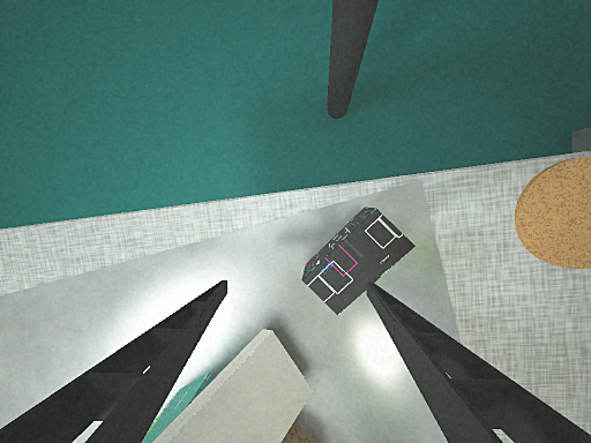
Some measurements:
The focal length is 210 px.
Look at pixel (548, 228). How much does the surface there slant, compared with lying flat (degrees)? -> 0
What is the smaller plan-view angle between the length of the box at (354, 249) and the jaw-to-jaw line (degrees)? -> 47
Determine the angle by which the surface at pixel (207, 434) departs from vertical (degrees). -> 43
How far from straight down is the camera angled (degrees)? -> 9
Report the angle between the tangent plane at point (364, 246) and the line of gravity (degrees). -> 90
